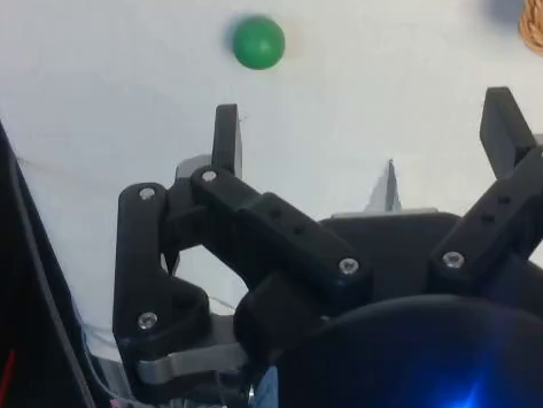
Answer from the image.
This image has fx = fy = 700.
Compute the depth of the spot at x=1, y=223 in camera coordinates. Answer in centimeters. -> Depth: 145.4 cm.
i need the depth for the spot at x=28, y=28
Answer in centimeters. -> The camera is 60.1 cm from the spot at x=28, y=28.
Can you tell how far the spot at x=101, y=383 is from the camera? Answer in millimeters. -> I'd estimate 1066 mm.
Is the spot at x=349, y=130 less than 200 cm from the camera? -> Yes.
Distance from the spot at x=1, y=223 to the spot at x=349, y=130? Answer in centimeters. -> About 101.0 cm apart.
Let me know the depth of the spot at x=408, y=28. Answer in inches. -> 23.4 in from the camera.
